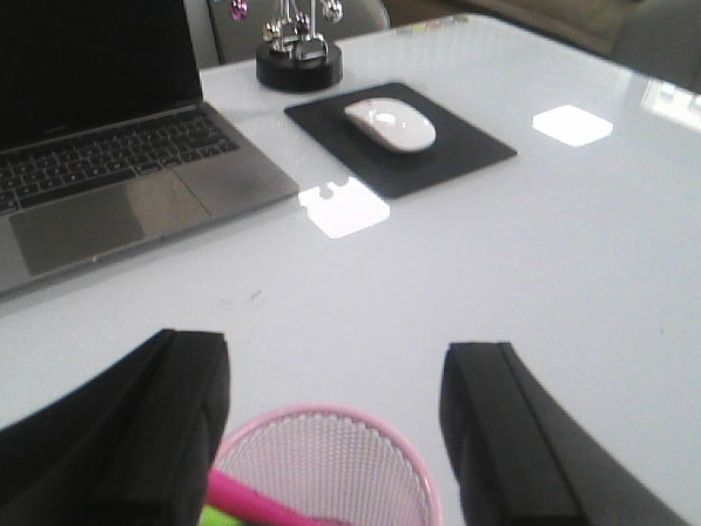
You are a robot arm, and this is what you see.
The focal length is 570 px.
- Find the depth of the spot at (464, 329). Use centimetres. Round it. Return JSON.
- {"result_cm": 40}
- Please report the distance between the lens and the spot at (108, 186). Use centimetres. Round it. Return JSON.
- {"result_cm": 51}
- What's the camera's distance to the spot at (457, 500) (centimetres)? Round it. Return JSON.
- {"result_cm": 31}
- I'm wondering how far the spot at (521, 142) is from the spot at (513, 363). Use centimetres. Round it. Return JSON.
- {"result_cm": 54}
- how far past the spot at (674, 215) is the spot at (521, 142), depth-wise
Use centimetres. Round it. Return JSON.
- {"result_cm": 9}
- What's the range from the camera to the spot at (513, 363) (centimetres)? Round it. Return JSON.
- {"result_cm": 10}
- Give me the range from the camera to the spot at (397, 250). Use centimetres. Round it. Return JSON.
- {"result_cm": 47}
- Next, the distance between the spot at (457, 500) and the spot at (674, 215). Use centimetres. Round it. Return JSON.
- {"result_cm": 34}
